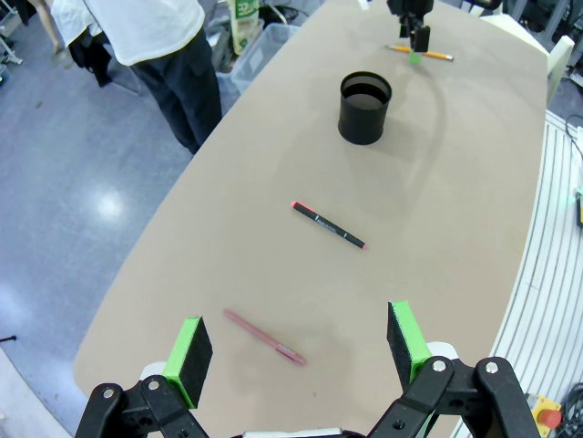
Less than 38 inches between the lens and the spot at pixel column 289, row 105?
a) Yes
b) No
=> a) Yes
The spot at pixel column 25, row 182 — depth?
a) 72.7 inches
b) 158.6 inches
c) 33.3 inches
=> a) 72.7 inches
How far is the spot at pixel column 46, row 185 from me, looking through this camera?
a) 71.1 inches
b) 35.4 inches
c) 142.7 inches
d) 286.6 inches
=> a) 71.1 inches
